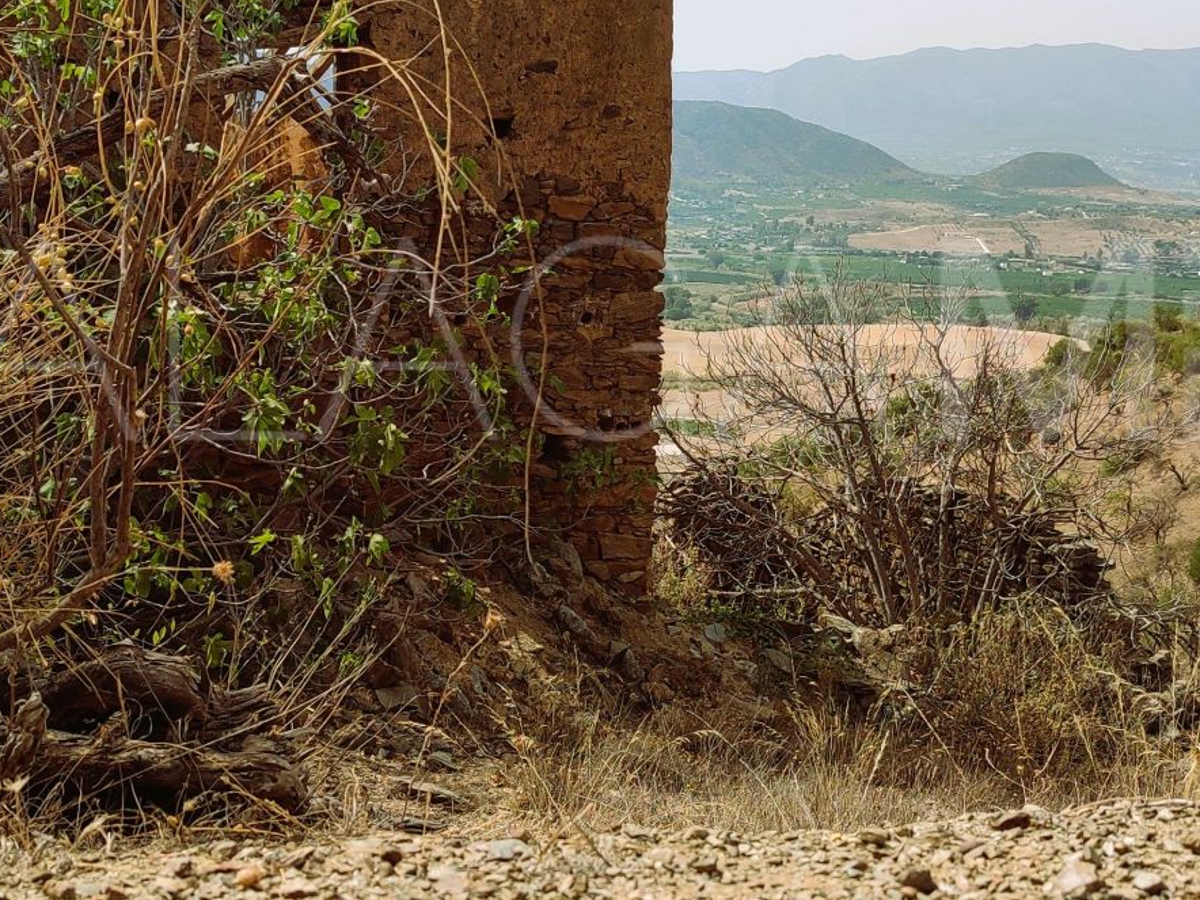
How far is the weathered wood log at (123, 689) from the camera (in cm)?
357.2
